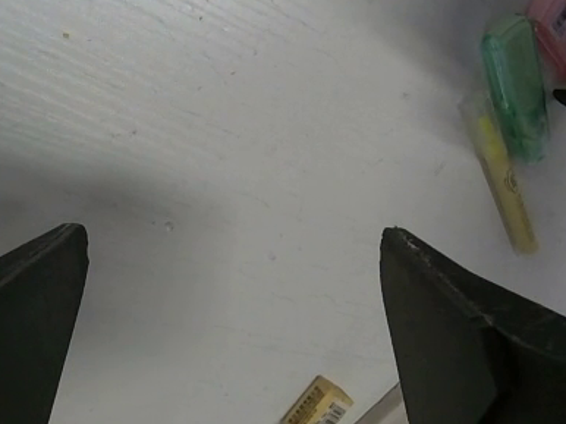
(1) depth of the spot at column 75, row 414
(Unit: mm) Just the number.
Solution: 248
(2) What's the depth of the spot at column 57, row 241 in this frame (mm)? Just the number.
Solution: 129
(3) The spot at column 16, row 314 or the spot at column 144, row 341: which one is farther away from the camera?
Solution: spot at column 144, row 341
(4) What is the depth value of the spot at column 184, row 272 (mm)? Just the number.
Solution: 247
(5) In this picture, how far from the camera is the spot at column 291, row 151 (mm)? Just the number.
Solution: 251
